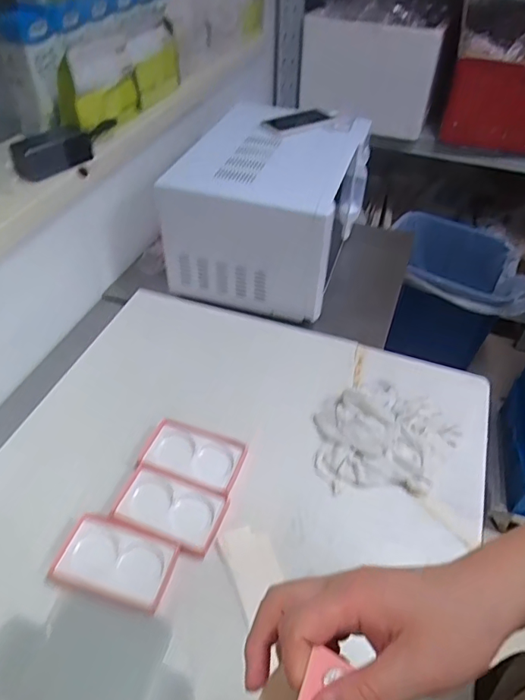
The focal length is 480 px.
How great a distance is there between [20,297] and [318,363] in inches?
22.24

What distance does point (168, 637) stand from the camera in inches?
22.39

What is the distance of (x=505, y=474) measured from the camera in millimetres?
1477

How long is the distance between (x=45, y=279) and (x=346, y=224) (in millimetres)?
645

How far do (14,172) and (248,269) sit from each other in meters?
0.42

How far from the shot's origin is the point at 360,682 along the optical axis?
0.831ft

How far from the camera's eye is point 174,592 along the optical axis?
0.60 metres

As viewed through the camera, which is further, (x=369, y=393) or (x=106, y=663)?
(x=369, y=393)

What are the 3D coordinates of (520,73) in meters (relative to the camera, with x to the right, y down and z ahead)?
(0.633, -0.677, 1.186)

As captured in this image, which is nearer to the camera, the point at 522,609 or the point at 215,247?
the point at 522,609

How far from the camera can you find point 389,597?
279mm

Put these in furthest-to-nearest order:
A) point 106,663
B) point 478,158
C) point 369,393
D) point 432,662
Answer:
point 478,158 → point 369,393 → point 106,663 → point 432,662

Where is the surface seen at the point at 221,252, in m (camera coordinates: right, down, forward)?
(-0.075, -0.180, 0.896)

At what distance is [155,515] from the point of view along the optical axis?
660 millimetres

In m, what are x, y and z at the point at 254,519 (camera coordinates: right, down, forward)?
(-0.011, 0.234, 0.669)

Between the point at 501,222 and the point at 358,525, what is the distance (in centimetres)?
154.0

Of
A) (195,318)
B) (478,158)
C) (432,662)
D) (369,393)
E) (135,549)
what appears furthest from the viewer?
(478,158)

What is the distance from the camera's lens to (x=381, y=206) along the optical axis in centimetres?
189.7

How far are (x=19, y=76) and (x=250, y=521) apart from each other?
0.83 meters

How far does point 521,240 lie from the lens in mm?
1818

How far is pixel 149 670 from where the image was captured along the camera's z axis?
547 millimetres

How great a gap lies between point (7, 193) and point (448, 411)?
0.80 metres
